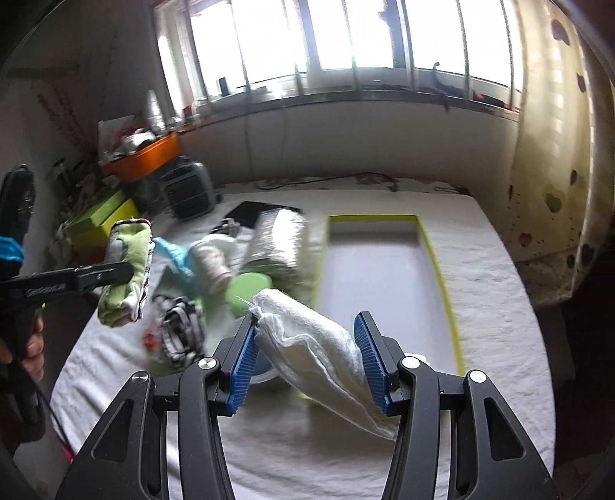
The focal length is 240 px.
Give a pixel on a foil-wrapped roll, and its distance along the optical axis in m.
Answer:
(279, 238), 0.299 m

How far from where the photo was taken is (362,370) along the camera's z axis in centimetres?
9.3

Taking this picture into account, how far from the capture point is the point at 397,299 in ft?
0.907

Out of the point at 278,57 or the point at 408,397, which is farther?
the point at 278,57

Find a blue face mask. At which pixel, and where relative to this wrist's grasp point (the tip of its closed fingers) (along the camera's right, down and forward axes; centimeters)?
[173,255], offset (-18.7, -4.0, 16.7)

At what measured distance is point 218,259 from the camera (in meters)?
0.321

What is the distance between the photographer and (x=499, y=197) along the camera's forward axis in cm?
44.7

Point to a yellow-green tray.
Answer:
(442, 276)

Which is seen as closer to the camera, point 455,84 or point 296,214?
point 296,214

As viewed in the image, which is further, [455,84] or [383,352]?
[455,84]

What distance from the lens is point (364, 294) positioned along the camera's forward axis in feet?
0.954

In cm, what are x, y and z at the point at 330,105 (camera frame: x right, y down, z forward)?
(6.0, -36.8, 48.2)

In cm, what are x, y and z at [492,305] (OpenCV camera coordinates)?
(24.6, 6.2, 23.6)

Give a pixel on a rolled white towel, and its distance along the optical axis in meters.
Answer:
(319, 350), 0.100 meters

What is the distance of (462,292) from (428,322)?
7.6cm

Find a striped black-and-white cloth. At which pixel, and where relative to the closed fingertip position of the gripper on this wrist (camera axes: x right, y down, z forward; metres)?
[181, 331], offset (-0.149, 0.050, 0.114)

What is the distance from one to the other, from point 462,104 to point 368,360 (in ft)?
1.975

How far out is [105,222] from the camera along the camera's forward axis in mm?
455

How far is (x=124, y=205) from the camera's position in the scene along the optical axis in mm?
523

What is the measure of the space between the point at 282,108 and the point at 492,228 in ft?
1.817

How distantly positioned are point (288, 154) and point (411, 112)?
0.337 m

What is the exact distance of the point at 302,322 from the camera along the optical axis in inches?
4.24
